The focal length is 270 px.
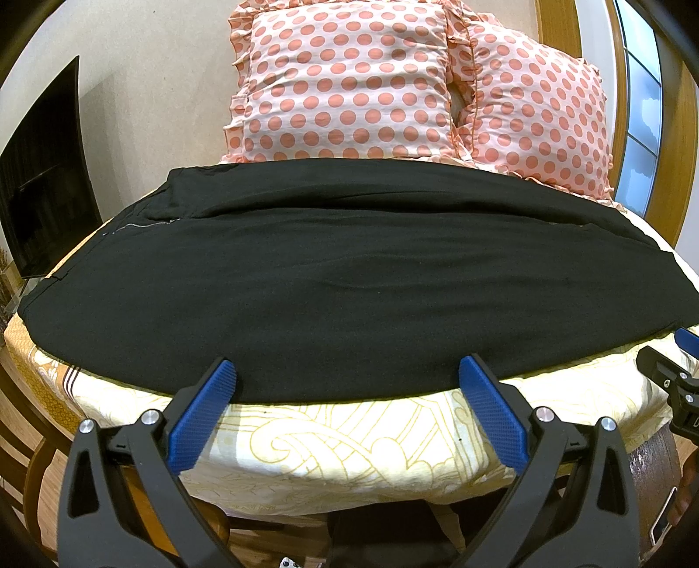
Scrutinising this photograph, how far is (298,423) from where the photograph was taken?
0.319 ft

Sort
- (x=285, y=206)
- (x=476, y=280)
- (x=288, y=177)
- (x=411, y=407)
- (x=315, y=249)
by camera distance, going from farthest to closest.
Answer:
(x=288, y=177) → (x=285, y=206) → (x=315, y=249) → (x=476, y=280) → (x=411, y=407)

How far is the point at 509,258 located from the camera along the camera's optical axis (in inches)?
7.09

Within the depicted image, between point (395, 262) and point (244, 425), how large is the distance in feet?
0.423

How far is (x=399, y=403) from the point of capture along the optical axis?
0.105m

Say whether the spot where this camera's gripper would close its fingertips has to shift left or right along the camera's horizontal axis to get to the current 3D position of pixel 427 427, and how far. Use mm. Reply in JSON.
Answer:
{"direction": "right", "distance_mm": 32}

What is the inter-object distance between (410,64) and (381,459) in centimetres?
57.1

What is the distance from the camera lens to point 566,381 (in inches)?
3.88

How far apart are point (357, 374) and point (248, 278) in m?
0.093

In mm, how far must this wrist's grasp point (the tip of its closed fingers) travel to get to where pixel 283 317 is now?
38

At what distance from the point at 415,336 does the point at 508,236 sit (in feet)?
0.528

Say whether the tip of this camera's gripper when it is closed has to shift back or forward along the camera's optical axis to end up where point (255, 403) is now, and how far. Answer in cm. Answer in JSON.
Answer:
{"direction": "back", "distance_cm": 2.7}

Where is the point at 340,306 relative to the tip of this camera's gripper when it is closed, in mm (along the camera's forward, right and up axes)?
(10, -4, 24)

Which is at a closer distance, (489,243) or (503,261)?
(503,261)

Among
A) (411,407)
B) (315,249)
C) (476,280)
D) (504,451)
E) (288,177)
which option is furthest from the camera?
(288,177)

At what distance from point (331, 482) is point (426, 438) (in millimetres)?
41

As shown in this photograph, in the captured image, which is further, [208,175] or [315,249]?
[208,175]

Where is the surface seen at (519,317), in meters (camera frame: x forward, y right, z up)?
(0.129, 0.097, -0.018)

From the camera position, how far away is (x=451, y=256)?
0.177m

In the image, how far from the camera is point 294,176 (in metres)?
0.329

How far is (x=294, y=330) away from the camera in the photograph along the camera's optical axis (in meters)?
0.127

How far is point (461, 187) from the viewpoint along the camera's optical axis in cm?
26.7

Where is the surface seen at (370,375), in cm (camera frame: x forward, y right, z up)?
(11.0, 0.9, -3.8)

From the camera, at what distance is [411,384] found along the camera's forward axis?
0.108 m

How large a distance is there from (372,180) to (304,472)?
0.860 ft

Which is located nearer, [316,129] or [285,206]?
[285,206]

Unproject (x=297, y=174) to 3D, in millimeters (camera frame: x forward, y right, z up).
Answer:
(339, -69, 151)
